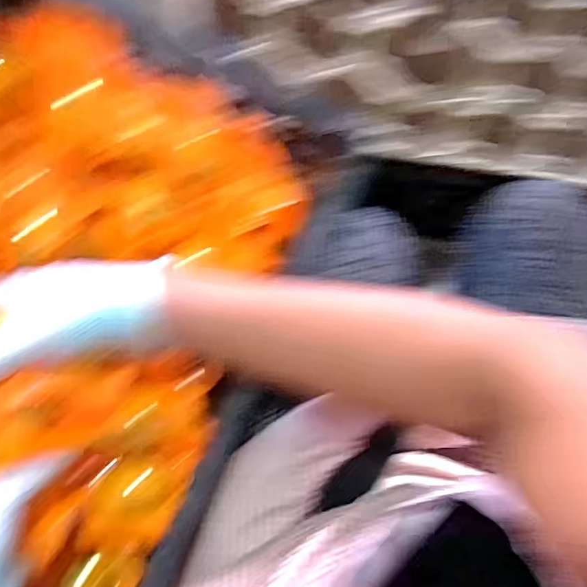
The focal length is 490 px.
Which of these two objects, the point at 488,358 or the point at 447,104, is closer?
the point at 488,358

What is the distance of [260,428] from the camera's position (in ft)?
1.118

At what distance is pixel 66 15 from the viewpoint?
1.264ft

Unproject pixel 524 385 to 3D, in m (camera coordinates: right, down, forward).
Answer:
(0.104, 0.042, 0.224)

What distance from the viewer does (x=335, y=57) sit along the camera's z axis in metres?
0.531

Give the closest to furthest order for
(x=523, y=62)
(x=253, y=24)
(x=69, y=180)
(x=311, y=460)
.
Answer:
(x=311, y=460)
(x=69, y=180)
(x=253, y=24)
(x=523, y=62)

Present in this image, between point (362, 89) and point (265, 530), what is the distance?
0.446 m

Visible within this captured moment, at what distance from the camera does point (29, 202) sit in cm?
38.3

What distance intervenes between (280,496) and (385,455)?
0.098 meters

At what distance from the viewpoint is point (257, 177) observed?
0.427 meters

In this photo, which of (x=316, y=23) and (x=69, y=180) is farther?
(x=316, y=23)

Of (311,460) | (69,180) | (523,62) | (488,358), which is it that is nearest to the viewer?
(488,358)

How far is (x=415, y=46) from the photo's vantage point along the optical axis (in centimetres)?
56.2

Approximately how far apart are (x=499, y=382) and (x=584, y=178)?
42.8 centimetres

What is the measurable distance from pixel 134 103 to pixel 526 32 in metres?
0.450

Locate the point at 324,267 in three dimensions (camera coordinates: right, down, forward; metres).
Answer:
(0.021, -0.017, 0.348)

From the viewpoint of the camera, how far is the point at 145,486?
0.345 meters

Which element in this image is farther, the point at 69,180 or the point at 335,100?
the point at 335,100

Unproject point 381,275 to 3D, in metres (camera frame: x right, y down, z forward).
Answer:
(0.061, -0.011, 0.348)

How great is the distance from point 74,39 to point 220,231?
0.183m

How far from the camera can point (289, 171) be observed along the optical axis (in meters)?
0.434

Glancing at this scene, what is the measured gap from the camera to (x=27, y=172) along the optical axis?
38.6 centimetres

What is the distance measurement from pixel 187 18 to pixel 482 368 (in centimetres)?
45.9
